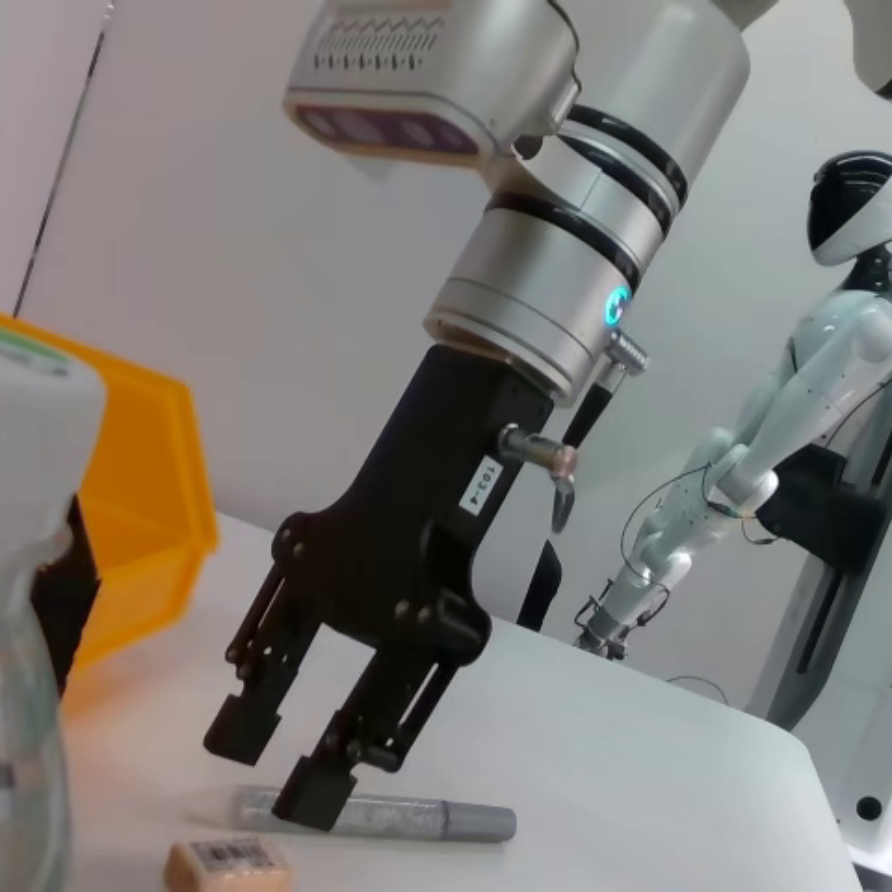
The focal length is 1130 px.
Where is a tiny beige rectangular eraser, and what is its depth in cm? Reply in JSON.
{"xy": [222, 861], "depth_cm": 34.3}
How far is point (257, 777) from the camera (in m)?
0.428
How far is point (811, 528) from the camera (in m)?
1.980
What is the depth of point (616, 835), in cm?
49.1
